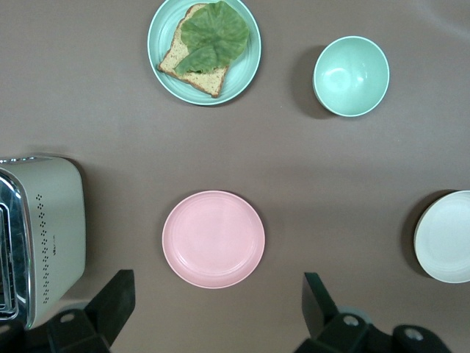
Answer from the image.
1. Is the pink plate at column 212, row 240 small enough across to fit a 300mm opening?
Yes.
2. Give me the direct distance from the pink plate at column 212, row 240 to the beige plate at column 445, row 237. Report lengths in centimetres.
Around 48.3cm.
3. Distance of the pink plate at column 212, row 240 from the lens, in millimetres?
The depth is 573mm.
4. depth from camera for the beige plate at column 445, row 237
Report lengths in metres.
Maybe 0.586m.
